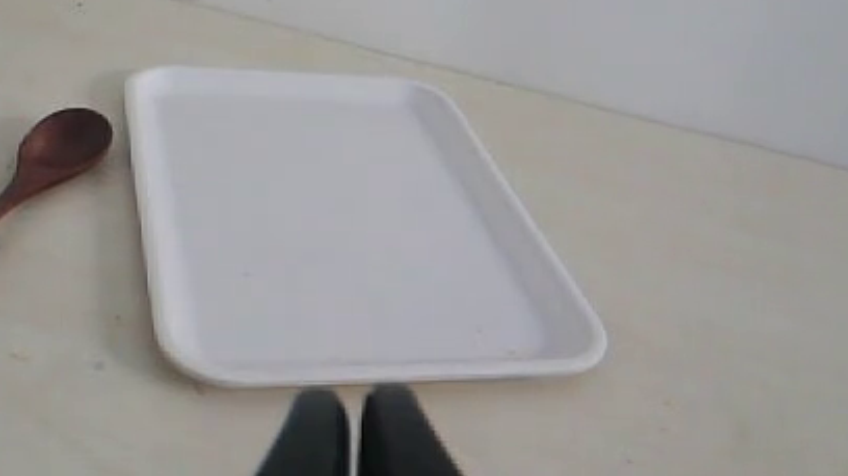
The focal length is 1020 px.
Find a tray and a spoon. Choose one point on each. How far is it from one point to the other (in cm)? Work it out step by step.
Tray: pixel (337, 235), depth ≈ 49.7 cm
Spoon: pixel (65, 146), depth ≈ 50.0 cm
Offset across the image ≈ 14.0 cm
Depth offset = 50.0 − 49.7 = 0.3 cm
Distance = √(offset across the image² + depth offset²) = √(14.0² + 0.3²) = 14.0 cm
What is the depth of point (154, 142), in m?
0.537
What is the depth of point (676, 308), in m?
0.503
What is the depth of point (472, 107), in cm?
65.2
